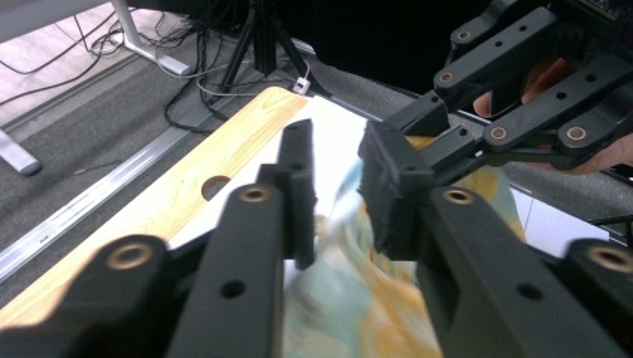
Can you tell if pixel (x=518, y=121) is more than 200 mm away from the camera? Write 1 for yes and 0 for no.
0

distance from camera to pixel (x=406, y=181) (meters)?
0.080 m

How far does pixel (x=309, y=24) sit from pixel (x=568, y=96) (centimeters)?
150.8 cm

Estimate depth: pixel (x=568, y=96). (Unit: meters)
0.124 m

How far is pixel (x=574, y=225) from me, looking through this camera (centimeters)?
46.9 cm

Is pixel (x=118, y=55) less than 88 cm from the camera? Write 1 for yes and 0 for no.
0

